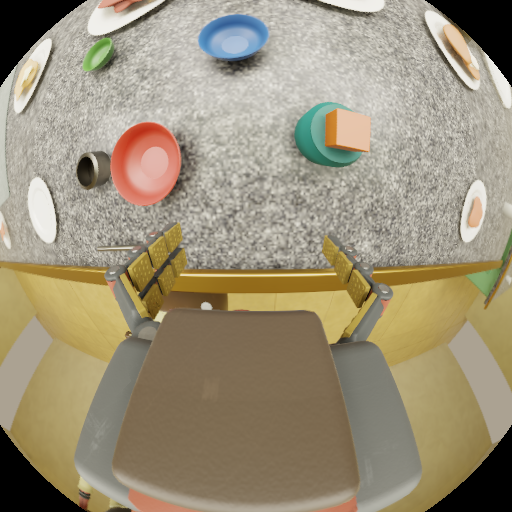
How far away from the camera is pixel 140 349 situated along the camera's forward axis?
0.143 ft

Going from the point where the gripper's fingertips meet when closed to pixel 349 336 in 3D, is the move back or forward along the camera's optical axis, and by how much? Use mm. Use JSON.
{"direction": "back", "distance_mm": 99}

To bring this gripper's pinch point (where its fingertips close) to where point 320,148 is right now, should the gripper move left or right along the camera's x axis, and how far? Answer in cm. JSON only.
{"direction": "right", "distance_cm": 11.2}

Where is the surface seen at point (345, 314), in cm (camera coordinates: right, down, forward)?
(105.3, 68.8, 192.7)

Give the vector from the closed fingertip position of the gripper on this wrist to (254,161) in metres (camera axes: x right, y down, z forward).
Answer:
(0.000, -0.187, 0.187)

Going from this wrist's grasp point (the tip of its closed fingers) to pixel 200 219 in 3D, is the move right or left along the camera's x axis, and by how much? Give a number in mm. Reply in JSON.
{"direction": "left", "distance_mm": 129}

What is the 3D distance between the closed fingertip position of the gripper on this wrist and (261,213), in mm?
260

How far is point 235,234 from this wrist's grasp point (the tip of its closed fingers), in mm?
278

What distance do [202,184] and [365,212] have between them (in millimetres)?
403

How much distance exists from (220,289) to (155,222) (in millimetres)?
247

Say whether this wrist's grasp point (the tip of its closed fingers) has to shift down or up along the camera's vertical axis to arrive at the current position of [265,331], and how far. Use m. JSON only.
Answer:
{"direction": "down", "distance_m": 0.025}

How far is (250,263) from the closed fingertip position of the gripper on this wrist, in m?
0.314

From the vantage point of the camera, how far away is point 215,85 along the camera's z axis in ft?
0.868

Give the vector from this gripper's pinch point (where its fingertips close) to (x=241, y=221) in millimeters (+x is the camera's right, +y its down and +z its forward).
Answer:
(-31, -68, 255)

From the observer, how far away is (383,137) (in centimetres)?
30.7

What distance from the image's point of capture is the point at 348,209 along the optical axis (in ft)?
1.330

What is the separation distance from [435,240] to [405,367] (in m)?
4.852

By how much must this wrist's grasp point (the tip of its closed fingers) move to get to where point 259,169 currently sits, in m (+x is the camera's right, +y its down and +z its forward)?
(0.010, -0.172, 0.196)

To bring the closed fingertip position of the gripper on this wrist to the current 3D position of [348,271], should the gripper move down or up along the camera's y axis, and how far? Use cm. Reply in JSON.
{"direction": "down", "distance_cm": 2.3}

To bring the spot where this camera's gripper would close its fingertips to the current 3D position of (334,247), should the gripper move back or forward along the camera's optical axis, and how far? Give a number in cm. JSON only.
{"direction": "back", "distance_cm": 2.6}
